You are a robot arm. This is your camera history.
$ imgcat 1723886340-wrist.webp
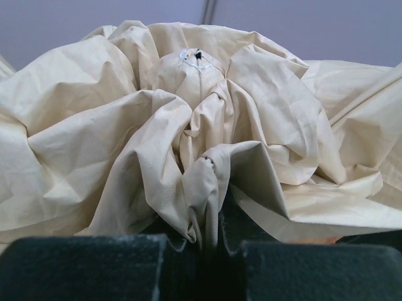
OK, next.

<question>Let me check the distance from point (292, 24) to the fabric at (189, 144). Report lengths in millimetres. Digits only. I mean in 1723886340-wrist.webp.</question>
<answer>716</answer>
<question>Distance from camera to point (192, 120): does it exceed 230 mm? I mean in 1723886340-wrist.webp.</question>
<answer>No.</answer>
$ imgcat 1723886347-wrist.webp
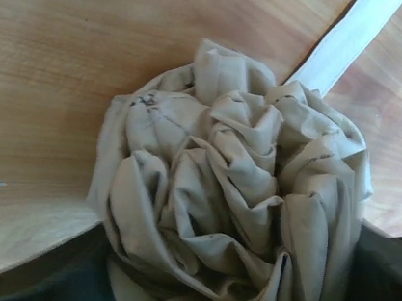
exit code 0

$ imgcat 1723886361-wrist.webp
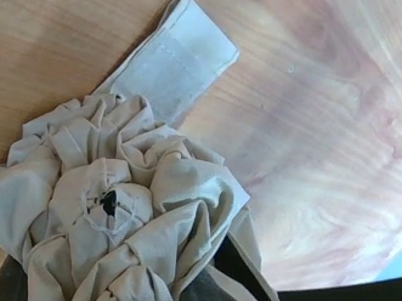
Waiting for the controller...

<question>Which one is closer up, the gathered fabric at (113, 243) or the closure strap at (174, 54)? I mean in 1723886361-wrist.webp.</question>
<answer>gathered fabric</answer>
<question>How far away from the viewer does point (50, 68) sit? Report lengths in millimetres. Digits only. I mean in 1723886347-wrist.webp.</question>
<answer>103</answer>
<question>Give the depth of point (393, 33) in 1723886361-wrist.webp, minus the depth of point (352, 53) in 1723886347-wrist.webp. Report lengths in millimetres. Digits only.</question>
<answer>51</answer>
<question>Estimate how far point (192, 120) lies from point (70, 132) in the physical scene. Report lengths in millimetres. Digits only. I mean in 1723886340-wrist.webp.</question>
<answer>41</answer>
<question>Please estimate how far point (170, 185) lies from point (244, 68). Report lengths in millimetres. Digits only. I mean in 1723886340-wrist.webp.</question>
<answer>60</answer>
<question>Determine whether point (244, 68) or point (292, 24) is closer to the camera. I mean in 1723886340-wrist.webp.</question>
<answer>point (244, 68)</answer>
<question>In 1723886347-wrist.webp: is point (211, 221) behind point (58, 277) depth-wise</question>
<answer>Yes.</answer>
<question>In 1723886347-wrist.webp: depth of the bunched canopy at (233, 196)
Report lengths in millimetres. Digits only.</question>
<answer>92</answer>
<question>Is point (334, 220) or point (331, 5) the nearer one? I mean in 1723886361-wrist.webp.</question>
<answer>point (331, 5)</answer>
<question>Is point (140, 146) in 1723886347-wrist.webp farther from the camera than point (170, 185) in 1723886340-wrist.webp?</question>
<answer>Yes.</answer>
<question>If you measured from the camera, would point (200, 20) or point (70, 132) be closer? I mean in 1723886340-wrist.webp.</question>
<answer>point (70, 132)</answer>
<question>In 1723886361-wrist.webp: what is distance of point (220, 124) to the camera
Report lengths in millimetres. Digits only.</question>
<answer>179</answer>
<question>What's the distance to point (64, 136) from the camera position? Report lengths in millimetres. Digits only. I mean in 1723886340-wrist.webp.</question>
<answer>93</answer>
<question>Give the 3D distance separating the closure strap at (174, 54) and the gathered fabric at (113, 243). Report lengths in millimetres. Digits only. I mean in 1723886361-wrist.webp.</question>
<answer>56</answer>
